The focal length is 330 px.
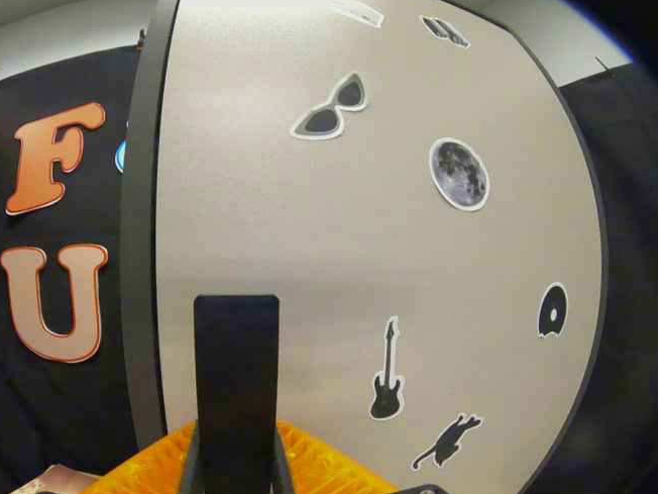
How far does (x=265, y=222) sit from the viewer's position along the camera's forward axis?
0.15 meters

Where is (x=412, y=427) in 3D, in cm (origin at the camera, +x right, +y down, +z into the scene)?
(5.5, 11.2, 15.8)

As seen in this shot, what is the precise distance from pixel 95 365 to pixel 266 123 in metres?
0.73

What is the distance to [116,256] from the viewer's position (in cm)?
58.6

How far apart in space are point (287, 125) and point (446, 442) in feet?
0.74

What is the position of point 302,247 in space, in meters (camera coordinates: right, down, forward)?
(-0.012, 0.000, 0.153)

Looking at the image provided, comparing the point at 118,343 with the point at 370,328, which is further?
the point at 118,343

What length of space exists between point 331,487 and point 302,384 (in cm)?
7.3

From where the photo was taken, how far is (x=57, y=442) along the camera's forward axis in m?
0.48

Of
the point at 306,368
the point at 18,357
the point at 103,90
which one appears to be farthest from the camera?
the point at 103,90

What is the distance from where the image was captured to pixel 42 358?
20.36 inches

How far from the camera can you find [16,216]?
0.52 metres

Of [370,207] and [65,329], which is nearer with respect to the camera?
[370,207]

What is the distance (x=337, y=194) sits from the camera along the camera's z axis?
0.16 metres

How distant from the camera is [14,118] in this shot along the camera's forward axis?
53.3 cm

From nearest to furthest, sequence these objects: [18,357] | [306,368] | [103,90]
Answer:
[306,368]
[18,357]
[103,90]

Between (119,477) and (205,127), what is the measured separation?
177 mm

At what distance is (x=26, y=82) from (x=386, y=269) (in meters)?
1.13

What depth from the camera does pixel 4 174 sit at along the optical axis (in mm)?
516

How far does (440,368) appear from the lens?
0.16 metres

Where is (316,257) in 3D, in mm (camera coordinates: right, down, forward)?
(-6, 5, 154)

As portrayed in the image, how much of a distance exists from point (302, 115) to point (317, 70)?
3.9cm

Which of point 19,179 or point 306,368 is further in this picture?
point 19,179
